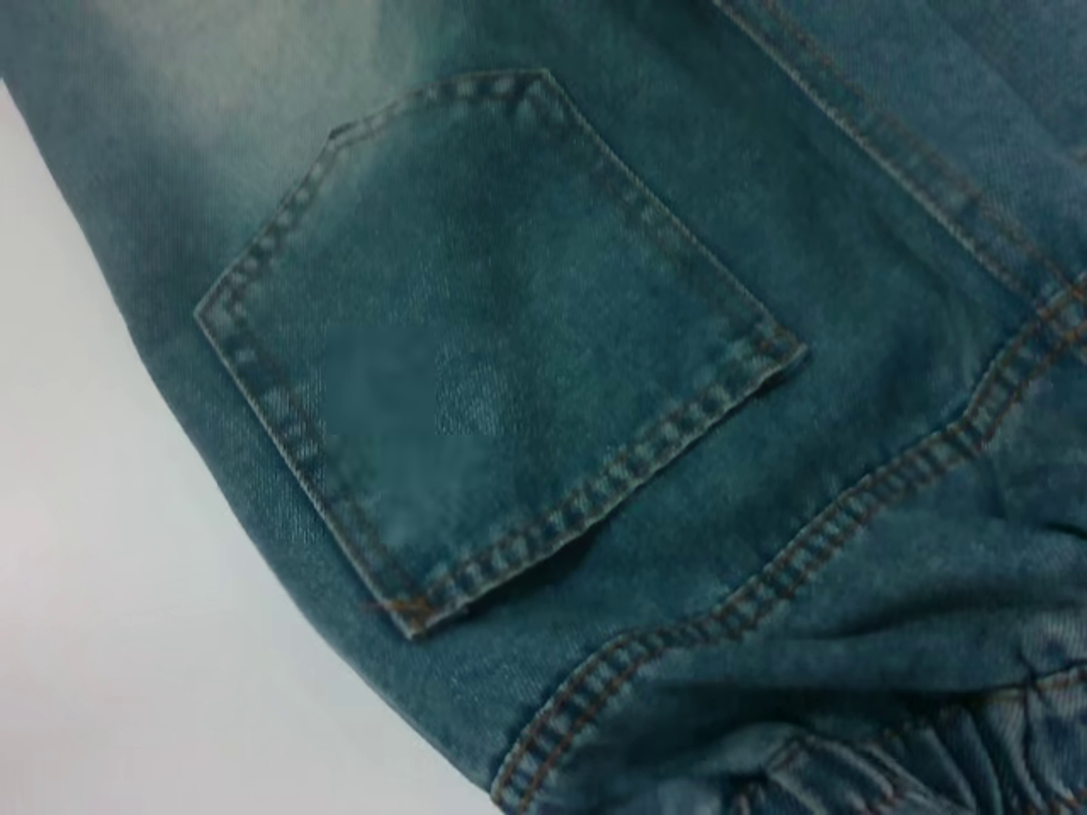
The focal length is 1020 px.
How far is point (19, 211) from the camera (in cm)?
30.3
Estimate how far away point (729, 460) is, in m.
0.24
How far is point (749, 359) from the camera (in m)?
0.24
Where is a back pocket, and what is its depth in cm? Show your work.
Position in the image: (495, 338)
Opposite edges: (291, 468), (644, 186)
Size in pixels = sqrt((644 - 291)^2 + (468 - 186)^2) = 452 px
Real size ≈ 11.5 cm
Depth = focal length * real size / size in pixels = 1020 * 11.5 / 452 = 26.0 cm
